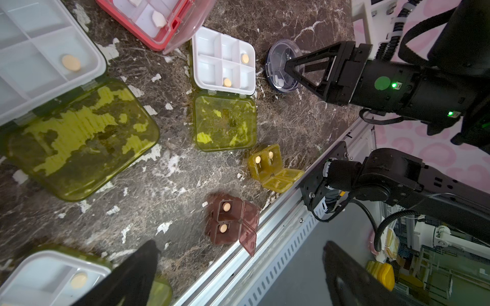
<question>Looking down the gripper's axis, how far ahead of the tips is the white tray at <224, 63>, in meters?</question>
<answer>0.175 m</answer>
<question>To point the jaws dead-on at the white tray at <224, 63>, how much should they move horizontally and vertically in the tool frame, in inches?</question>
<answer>0.7 in to the left, 3.3 in up</answer>
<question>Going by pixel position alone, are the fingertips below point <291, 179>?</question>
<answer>yes</answer>
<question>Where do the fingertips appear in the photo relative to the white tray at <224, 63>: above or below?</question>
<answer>below</answer>
